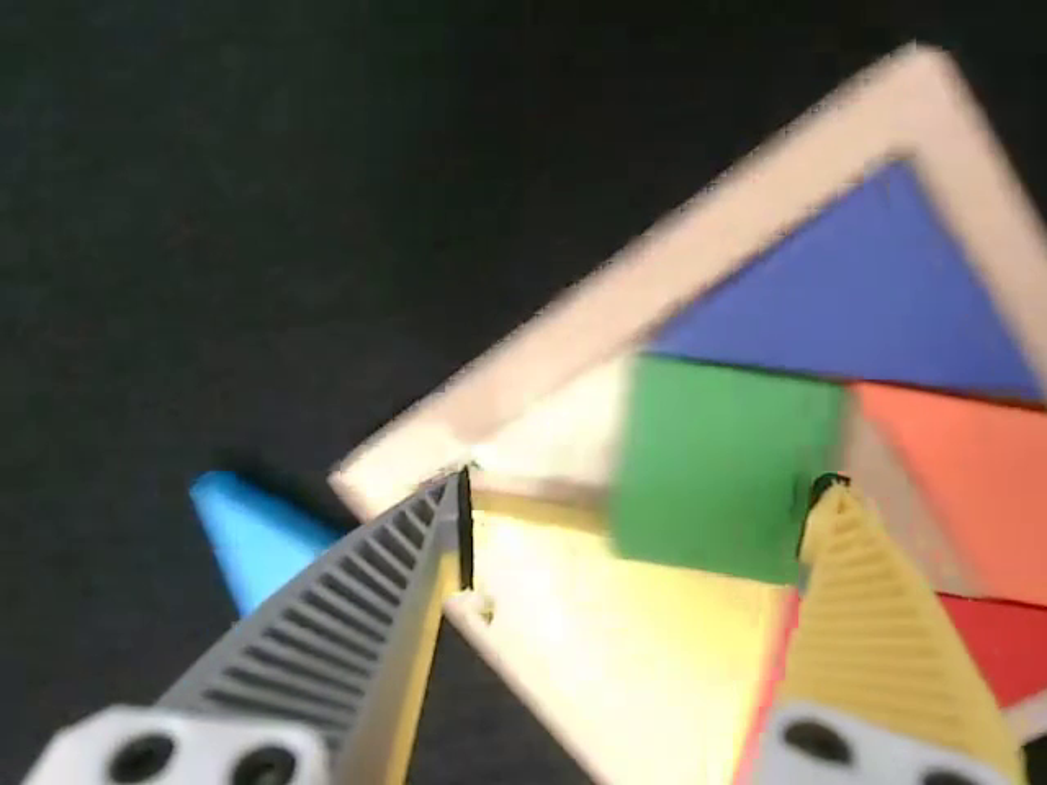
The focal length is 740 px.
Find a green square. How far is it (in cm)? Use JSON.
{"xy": [727, 465], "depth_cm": 13.1}
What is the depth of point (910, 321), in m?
0.123
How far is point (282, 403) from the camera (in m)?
0.140
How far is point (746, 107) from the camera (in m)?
0.118
